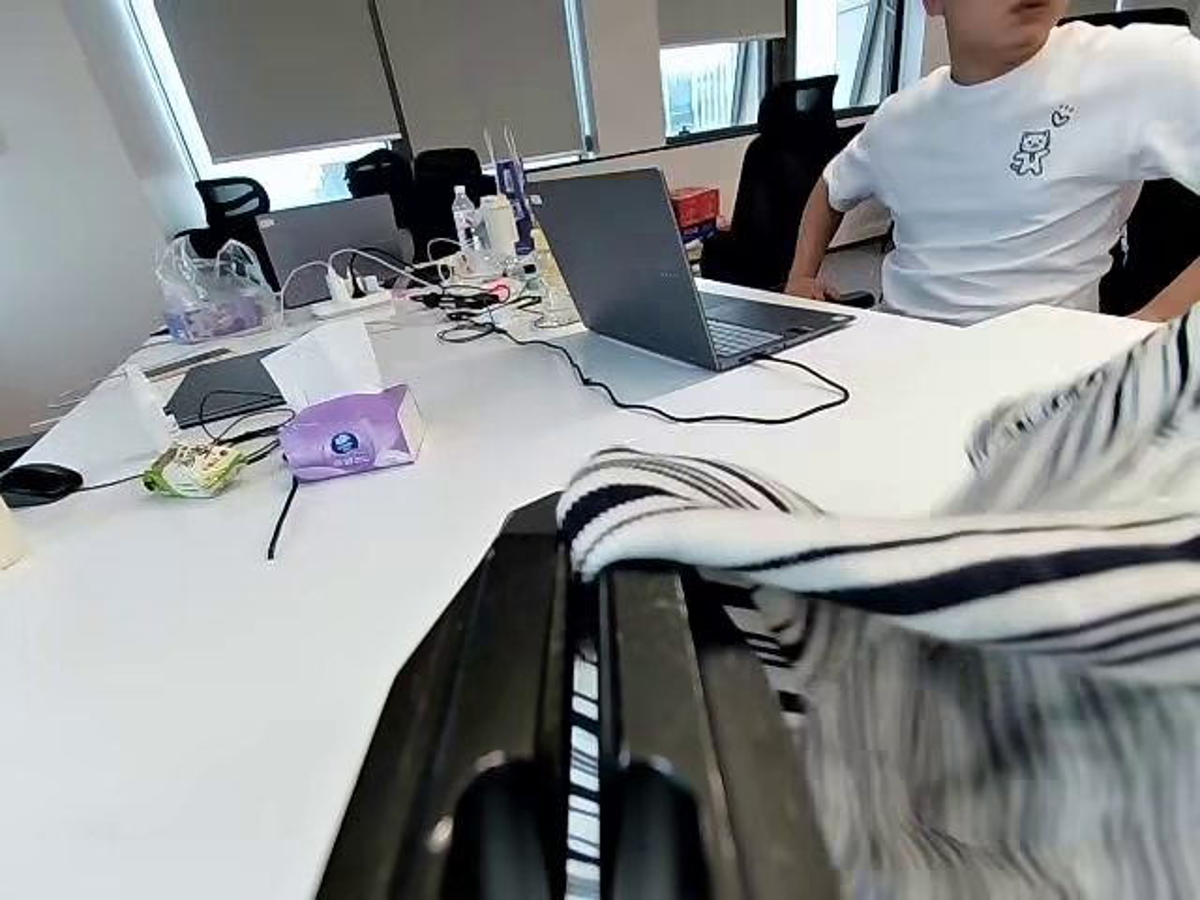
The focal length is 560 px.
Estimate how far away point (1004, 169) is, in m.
0.921
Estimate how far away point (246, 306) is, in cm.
136.8
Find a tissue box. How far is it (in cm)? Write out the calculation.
Position in the image: (357, 432)
Edge pixels: (345, 395), (359, 471)
Size in pixels = √((359 − 345)² + (471 − 395)²) = 77 px
Physical size ≈ 7.7 cm
Depth = focal length × physical size / size in pixels = 560 × 7.7 / 77 = 56.0 cm
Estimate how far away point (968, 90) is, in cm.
91.8
